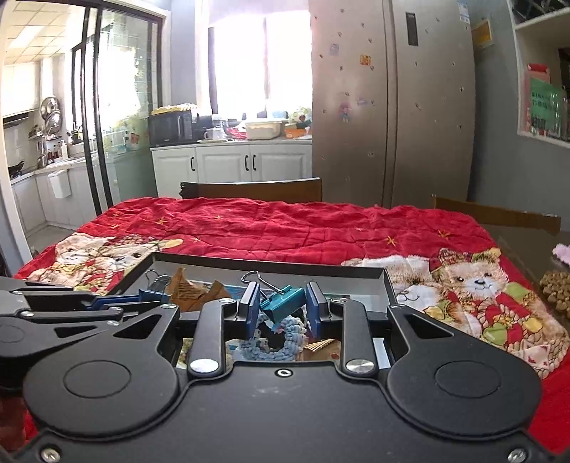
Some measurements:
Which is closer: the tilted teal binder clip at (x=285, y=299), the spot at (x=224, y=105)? tilted teal binder clip at (x=285, y=299)
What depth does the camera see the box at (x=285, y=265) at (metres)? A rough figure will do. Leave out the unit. 0.3
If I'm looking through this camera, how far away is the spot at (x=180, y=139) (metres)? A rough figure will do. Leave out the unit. 1.9
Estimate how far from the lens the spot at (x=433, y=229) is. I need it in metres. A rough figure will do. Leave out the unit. 0.5
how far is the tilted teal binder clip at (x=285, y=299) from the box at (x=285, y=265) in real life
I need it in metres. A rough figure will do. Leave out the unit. 0.2
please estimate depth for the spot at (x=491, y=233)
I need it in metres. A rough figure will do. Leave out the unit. 0.5
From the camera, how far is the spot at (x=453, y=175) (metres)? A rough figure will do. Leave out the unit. 1.2
